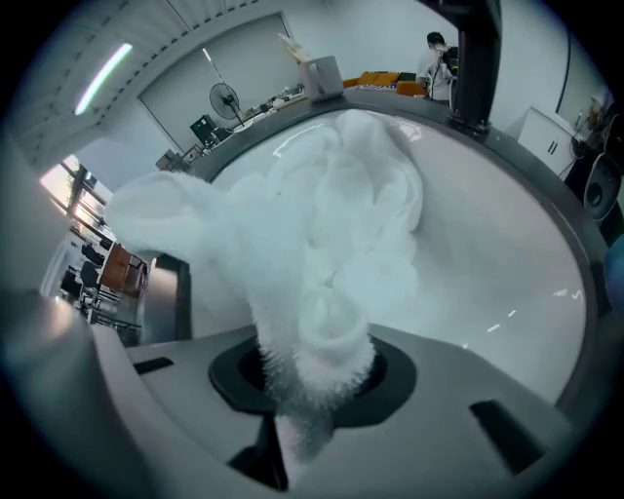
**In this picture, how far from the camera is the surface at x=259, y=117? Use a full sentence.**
The distance between the lens and the surface at x=259, y=117 is 2.74 m.

